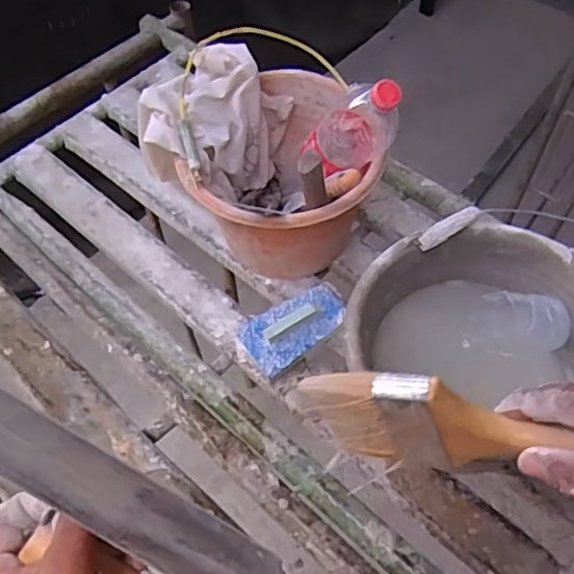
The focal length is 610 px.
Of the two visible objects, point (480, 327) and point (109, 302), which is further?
point (109, 302)

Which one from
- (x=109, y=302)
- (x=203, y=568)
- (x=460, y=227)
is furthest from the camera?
(x=109, y=302)

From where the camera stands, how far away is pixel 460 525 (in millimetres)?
703

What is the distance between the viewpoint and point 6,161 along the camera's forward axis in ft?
3.484

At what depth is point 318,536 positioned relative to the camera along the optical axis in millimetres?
706

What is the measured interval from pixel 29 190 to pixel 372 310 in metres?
0.694

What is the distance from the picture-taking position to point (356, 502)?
0.729 meters

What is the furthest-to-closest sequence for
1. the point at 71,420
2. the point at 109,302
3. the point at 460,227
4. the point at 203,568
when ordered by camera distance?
the point at 109,302 → the point at 71,420 → the point at 460,227 → the point at 203,568

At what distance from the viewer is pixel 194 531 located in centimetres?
36.2

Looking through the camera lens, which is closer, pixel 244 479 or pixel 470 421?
pixel 470 421

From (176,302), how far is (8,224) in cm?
32.5

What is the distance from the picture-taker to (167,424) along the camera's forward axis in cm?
81.6

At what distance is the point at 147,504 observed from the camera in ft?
1.187

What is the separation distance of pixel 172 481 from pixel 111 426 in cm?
11.4

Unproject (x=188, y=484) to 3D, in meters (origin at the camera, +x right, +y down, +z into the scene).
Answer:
(-0.121, 0.242, 0.747)

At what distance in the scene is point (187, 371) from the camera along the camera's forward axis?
832 mm

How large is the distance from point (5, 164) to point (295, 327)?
24.24 inches

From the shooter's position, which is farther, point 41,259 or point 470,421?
point 41,259

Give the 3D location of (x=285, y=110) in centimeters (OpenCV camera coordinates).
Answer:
(-0.2, -25.7, 88.8)

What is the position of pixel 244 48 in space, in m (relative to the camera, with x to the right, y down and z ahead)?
(-0.055, -0.311, 0.793)

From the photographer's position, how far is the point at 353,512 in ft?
2.360

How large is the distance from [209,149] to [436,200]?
0.396 m

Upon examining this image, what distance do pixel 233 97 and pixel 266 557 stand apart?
1.911 ft
